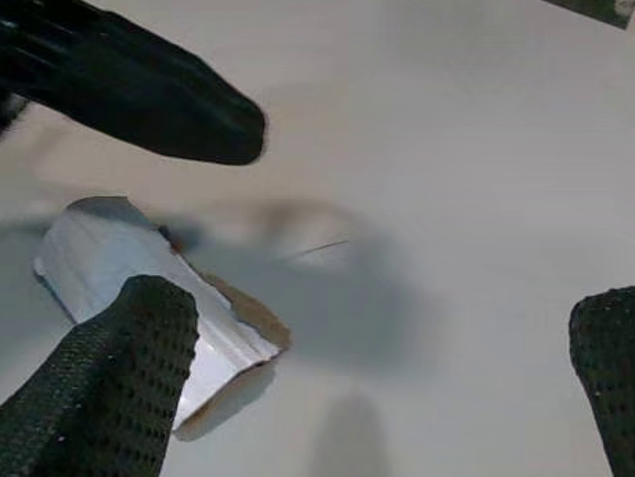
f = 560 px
point <161, 432> distance from viewpoint (mm) = 85
point <465, 275> depth value (mm) = 217
Distance (the scrap at <108, 255>, point <465, 275>) (mm) = 135
measured distance point <10, 87> to point <161, 432> (mm) = 118
point <381, 411>/the scrap at <108, 255> farther from lens = scrap at <108, 255>
point <381, 411> / point <96, 401> distance (mm) = 114
point <10, 87> camera range (mm) = 159
proximity winner point <388, 357> vs point <96, 401> = point <96, 401>
